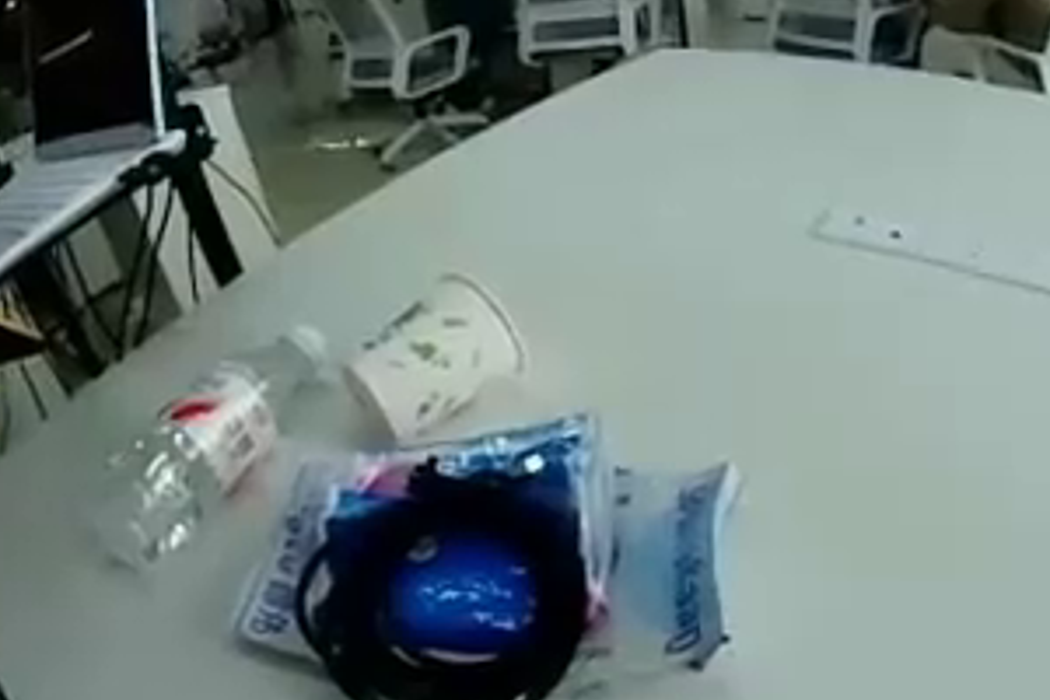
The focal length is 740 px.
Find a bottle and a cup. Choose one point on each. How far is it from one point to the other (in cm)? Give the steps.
Bottle: at (215, 432), depth ~ 36.2 cm
Cup: at (449, 344), depth ~ 37.0 cm
Difference across the image ~ 13.2 cm
Depth difference = 37.0 - 36.2 = 0.8 cm
Straight-line distance = sqrt(difference across the image**2 + depth difference**2) = sqrt(13.2**2 + 0.8**2) = 13.2 cm
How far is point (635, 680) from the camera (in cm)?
26.5
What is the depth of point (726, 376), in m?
0.39
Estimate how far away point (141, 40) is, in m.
0.46
